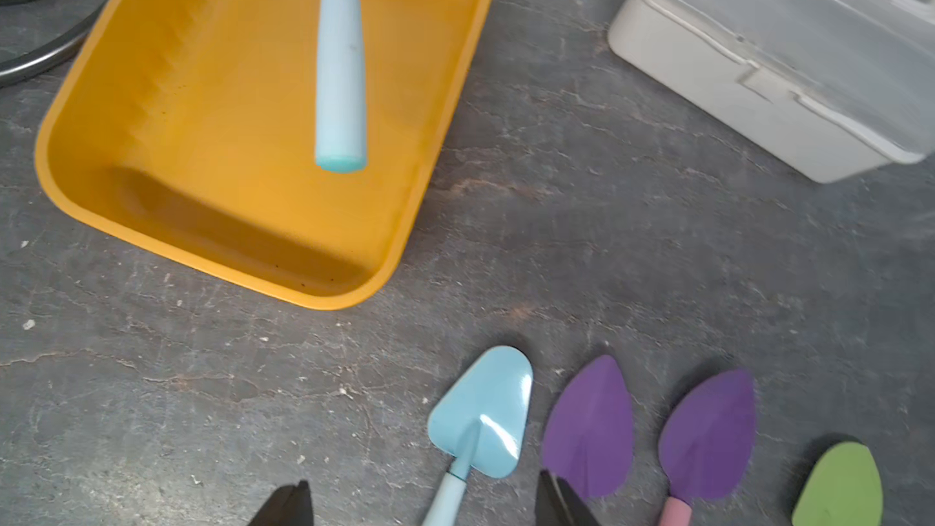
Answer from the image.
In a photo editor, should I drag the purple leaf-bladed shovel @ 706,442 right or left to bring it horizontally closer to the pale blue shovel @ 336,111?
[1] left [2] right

1

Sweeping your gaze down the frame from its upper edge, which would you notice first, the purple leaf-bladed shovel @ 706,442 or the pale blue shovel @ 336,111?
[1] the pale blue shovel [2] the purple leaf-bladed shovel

1

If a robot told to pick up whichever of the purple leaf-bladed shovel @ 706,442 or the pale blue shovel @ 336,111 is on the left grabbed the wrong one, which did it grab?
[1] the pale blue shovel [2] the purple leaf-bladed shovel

2

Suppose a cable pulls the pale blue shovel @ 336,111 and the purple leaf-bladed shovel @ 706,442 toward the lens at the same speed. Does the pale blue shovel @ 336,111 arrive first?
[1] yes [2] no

1

